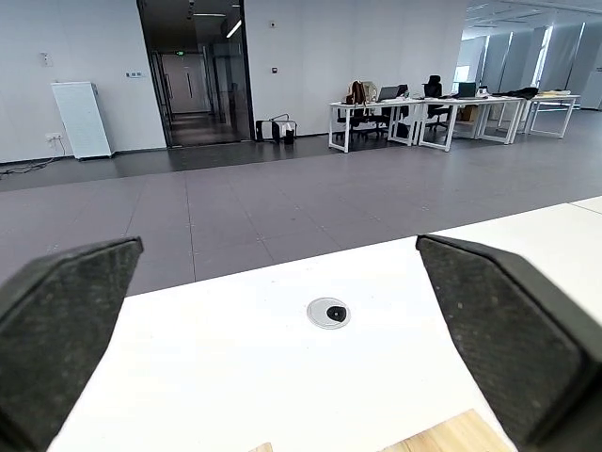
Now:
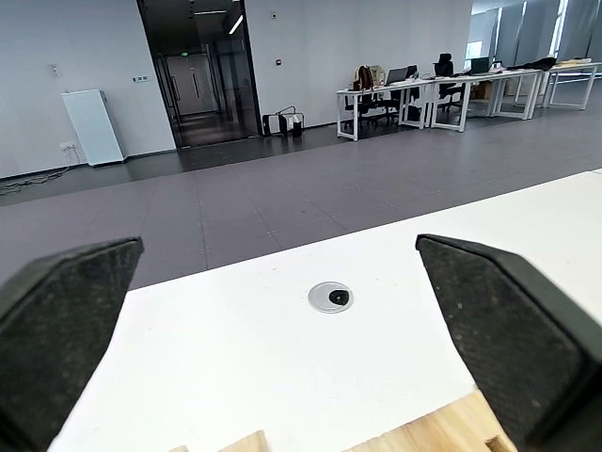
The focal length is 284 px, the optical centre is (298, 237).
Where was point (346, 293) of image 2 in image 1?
[343, 309]
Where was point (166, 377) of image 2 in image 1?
[170, 387]
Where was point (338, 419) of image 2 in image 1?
[340, 434]
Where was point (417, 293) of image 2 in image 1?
[410, 312]
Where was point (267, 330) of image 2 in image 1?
[269, 344]
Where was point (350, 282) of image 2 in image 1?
[347, 298]
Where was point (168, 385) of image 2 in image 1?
[173, 396]
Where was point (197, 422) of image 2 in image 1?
[203, 433]
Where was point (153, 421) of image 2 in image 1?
[159, 431]
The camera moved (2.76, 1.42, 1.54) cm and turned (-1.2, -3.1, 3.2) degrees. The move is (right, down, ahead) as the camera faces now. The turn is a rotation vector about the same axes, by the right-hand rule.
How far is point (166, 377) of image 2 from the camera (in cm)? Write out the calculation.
Match in image 1: (170, 387)
Lens distortion: small
Corrected for the turn = (170, 387) rotated by (1.2, 3.1, -3.2) degrees = (197, 383)
Disparity in x = 197 - 166 = 31 px
Pixels from centre = 197 - 298 = -101 px
Depth = (focal length * move right - pixels from centre * move ahead) / disparity = (284 * 2.76 - (-101) * 1.54) / 31 = (783.84 - (-155.54)) / 31 = 939.38 / 31 = 30.3 cm
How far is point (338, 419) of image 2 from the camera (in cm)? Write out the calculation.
Match in image 1: (340, 434)
Lens distortion: small
Corrected for the turn = (340, 434) rotated by (1.2, 3.1, -3.2) degrees = (366, 424)
Disparity in x = 366 - 338 = 28 px
Pixels from centre = 366 - 298 = 68 px
Depth = (focal length * move right - pixels from centre * move ahead) / disparity = (284 * 2.76 - 68 * 1.54) / 28 = (783.84 - 104.72) / 28 = 679.12 / 28 = 24.3 cm
